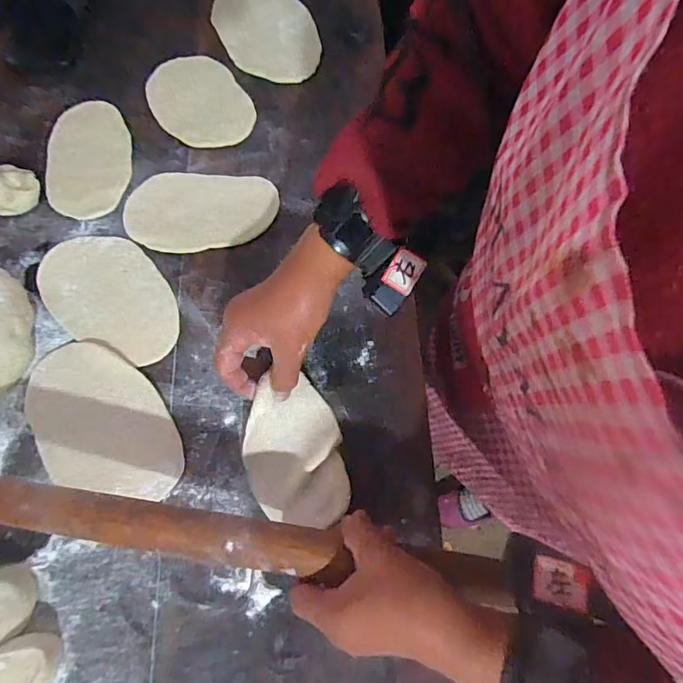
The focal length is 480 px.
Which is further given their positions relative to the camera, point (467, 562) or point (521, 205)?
point (467, 562)

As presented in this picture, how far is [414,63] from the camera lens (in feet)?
0.932

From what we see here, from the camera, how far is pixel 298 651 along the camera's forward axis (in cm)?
36.0

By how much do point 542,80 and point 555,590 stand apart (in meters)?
0.259

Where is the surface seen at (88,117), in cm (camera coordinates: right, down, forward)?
(-27.7, -24.5, 52.4)

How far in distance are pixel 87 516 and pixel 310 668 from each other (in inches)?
7.73

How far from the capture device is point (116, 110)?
1.737 ft

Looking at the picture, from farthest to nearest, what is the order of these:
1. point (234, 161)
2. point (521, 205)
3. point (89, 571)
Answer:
point (234, 161)
point (89, 571)
point (521, 205)

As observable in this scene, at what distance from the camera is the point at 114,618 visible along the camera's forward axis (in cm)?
36.7

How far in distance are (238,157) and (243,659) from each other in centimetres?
46.0

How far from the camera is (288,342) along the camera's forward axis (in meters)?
0.347

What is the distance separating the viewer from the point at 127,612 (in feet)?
1.209

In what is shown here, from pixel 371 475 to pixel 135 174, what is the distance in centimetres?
38.8

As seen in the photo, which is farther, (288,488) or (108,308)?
(108,308)

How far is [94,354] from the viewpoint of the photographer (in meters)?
0.427

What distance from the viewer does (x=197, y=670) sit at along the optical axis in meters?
0.355

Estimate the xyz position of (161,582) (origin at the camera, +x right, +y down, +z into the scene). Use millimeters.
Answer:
(-140, 189, 376)

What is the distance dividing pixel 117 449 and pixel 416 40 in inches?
14.78

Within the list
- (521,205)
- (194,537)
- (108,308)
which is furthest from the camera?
(108,308)

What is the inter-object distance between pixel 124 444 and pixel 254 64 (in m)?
0.441

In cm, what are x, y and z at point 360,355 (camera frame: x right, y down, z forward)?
(1.7, 1.3, 43.1)

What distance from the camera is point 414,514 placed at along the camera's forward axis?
1.235 feet

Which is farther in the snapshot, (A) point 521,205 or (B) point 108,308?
(B) point 108,308
